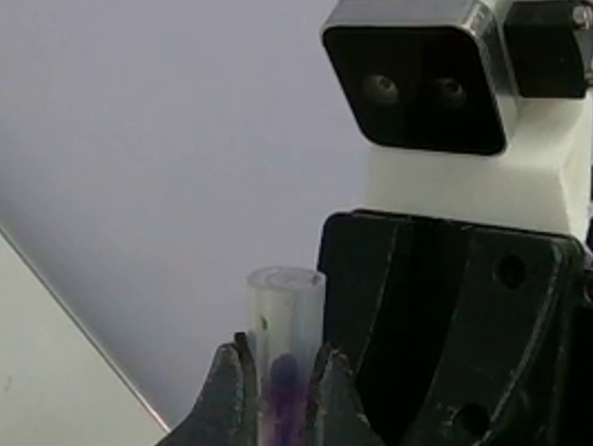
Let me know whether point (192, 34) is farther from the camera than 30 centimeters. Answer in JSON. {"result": true}
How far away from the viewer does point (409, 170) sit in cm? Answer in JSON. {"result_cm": 22.6}
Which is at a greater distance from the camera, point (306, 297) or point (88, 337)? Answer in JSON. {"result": "point (88, 337)"}
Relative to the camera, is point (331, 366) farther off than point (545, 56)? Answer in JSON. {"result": false}
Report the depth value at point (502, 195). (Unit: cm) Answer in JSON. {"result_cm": 21.2}
